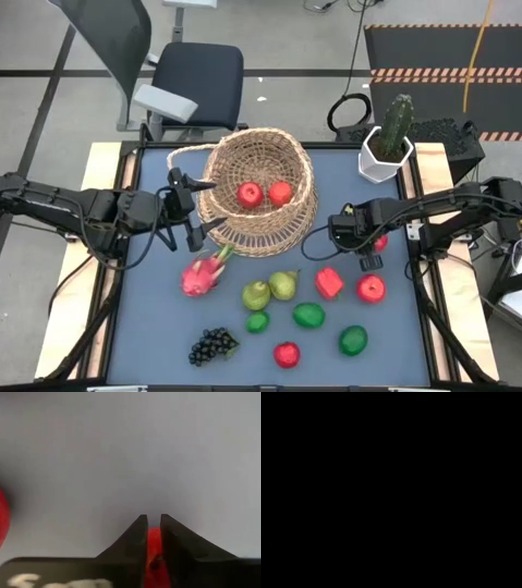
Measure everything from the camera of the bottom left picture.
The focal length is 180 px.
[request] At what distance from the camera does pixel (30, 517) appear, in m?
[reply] 0.145
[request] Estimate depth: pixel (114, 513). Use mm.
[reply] 145
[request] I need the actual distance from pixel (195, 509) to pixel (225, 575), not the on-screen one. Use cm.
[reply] 11.0
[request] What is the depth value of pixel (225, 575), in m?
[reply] 0.040
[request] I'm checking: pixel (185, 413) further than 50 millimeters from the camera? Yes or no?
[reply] Yes
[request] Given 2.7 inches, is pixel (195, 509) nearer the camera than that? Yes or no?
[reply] No
